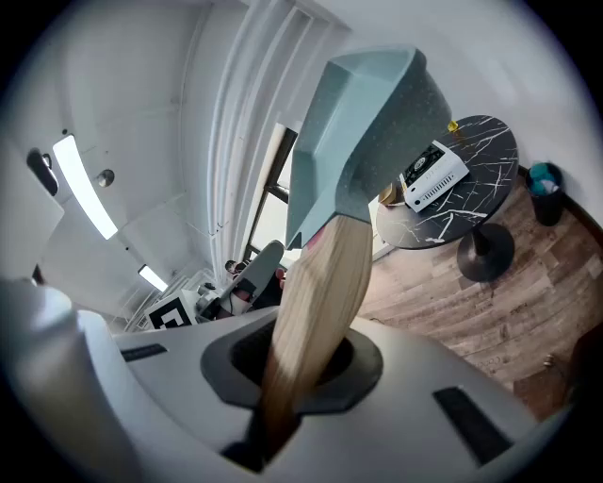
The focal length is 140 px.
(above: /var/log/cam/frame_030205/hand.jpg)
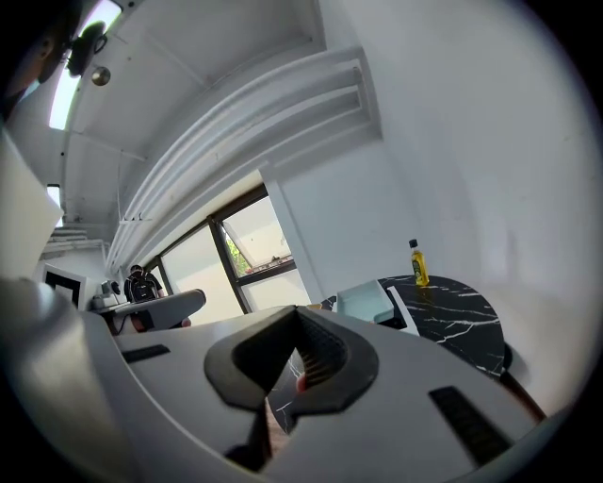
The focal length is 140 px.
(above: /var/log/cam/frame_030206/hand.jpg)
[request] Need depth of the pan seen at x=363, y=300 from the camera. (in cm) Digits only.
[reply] 46
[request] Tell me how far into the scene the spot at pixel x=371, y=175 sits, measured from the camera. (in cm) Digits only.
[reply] 96
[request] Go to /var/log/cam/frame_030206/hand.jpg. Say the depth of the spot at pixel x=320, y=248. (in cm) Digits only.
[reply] 111
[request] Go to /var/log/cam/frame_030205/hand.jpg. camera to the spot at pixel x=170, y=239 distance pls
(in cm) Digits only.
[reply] 245
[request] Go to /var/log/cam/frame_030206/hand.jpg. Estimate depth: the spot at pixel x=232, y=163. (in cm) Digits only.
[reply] 119
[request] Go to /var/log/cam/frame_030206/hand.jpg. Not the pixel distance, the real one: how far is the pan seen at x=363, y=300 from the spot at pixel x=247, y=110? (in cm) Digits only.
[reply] 127
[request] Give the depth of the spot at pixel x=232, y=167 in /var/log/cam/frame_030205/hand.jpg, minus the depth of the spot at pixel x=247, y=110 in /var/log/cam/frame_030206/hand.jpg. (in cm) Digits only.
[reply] 66
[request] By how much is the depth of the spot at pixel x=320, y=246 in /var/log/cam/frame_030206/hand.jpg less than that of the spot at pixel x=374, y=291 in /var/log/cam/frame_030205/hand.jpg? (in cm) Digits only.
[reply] 31
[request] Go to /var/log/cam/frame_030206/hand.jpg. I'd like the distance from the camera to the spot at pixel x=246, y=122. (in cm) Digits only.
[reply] 82
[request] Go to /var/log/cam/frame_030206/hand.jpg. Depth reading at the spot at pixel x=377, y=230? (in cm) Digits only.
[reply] 99
